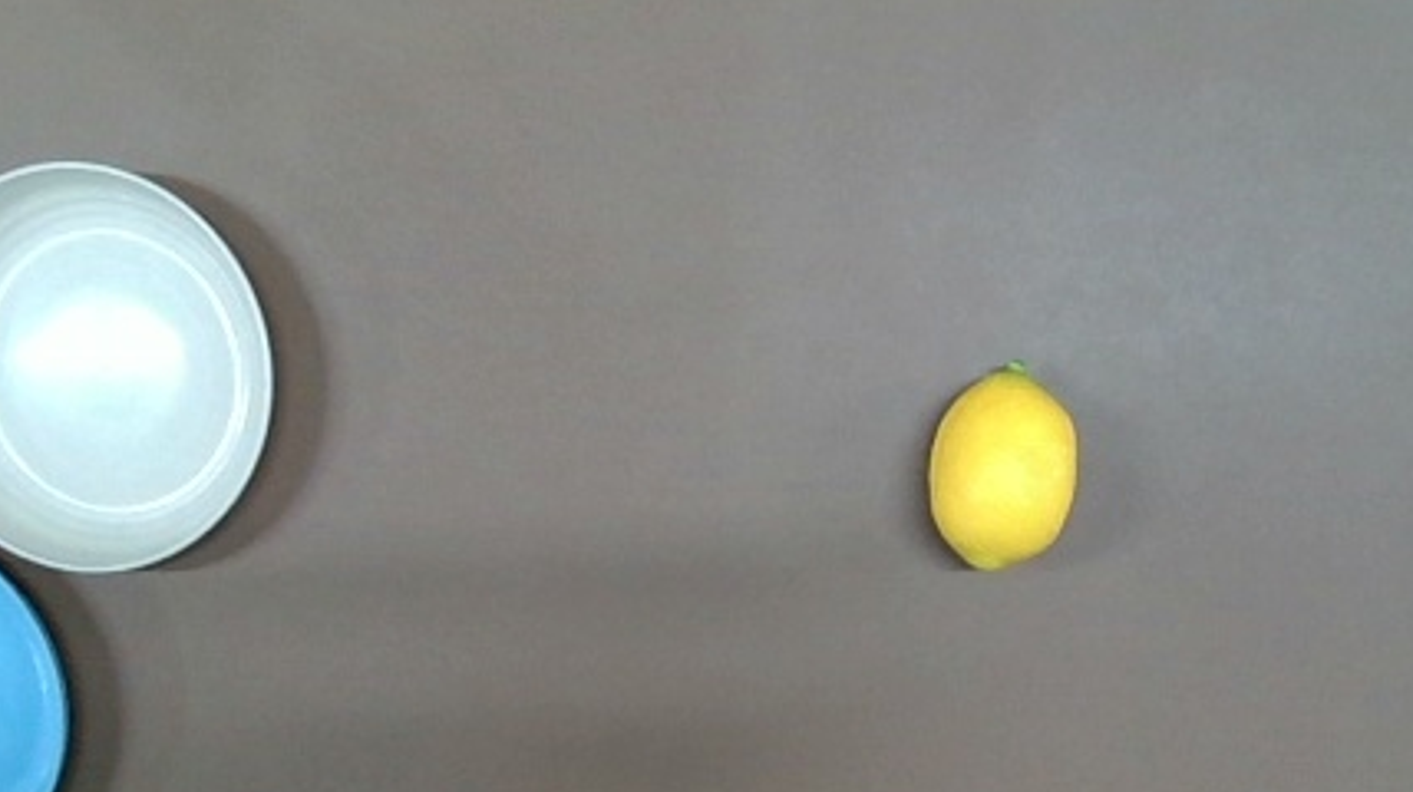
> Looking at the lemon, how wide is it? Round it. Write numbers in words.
Six centimetres
